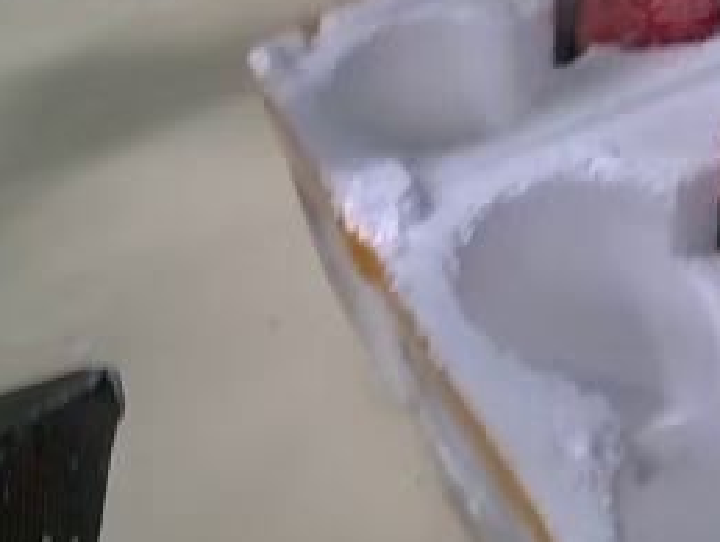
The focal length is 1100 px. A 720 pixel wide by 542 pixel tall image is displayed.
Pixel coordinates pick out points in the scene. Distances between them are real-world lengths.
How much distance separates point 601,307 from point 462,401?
0.057 m

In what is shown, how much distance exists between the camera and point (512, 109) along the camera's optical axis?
34.2cm

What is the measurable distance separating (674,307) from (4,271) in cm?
27.3

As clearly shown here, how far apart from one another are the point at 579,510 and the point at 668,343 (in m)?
0.072

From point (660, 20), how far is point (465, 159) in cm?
7.6

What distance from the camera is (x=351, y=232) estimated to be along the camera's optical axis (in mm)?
300

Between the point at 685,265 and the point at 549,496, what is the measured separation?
0.309ft

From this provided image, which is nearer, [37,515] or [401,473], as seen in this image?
[37,515]

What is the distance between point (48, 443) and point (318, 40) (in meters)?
0.284

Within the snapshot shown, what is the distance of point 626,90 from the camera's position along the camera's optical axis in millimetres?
326

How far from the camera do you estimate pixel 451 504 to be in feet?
1.097

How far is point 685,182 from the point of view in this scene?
299mm

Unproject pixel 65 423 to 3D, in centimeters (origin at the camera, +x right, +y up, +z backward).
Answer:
(-2.3, -1.2, -8.6)

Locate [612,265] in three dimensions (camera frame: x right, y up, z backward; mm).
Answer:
(68, 1, -298)

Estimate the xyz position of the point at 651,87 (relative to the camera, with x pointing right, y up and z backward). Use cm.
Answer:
(8.5, 5.3, -32.5)

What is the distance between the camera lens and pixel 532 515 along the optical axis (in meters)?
0.238

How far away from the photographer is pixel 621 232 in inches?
11.78

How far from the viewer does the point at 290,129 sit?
0.335 m

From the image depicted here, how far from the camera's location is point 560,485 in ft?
0.776

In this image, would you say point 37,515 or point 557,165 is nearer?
point 37,515
